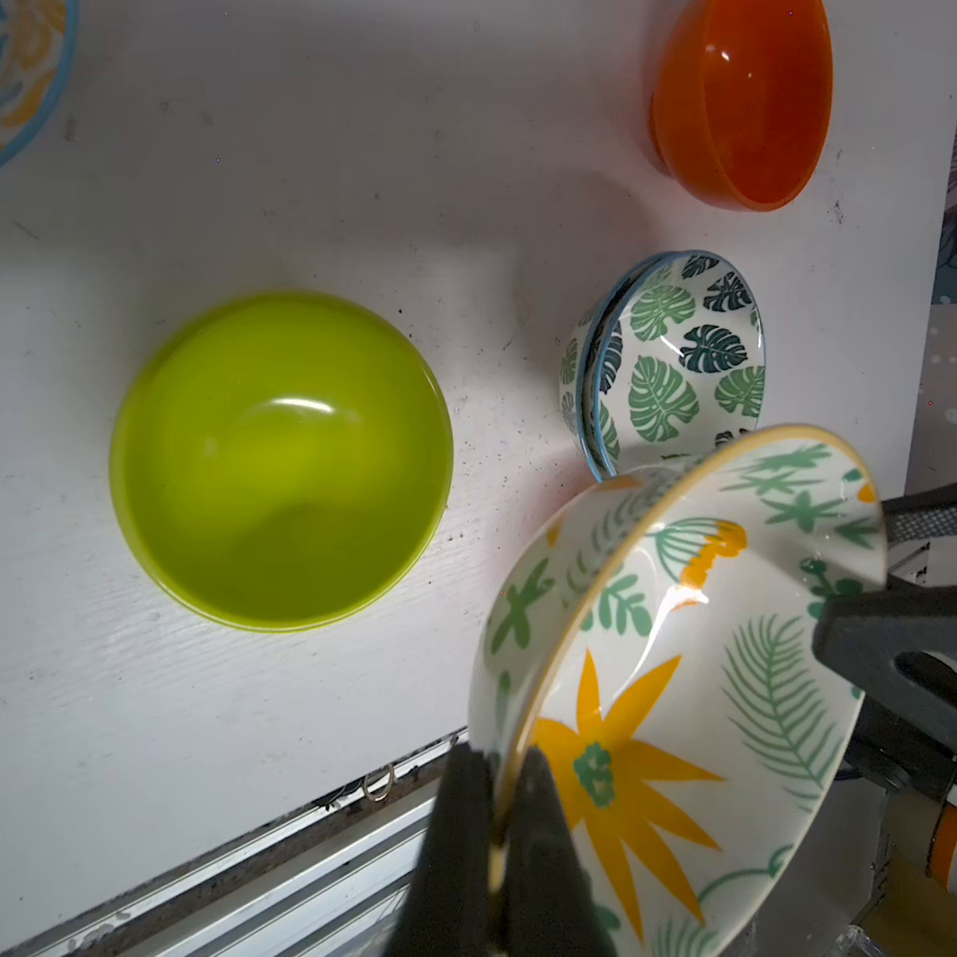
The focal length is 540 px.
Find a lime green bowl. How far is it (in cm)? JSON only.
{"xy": [285, 433], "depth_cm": 22.3}
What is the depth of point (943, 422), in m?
0.605
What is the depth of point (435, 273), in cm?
25.5
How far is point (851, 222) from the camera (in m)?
0.429
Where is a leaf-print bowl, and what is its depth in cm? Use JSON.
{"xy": [647, 666], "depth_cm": 15.5}
